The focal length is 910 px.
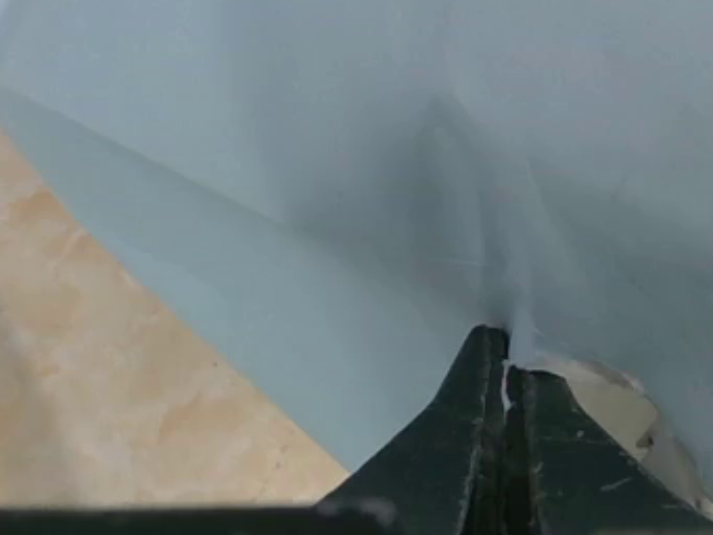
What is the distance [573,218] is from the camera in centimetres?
11.4

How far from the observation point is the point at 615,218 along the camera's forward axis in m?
0.11

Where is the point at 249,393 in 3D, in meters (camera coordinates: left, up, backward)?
(0.038, -0.047, -0.350)

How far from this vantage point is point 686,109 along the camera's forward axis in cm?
9.8

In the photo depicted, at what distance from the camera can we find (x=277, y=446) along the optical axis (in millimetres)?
350

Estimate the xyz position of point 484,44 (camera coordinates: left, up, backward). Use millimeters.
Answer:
(-17, 30, -119)

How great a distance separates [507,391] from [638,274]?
0.02 m

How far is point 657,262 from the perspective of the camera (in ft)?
0.35

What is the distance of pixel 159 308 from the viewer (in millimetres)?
344

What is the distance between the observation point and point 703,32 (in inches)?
3.72

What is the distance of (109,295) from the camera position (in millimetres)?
342

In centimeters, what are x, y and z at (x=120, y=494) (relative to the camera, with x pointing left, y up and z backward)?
(8.2, -8.0, -34.2)

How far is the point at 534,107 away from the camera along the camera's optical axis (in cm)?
11.5

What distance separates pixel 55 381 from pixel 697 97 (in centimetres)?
28.8

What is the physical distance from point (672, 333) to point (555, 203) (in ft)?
0.07
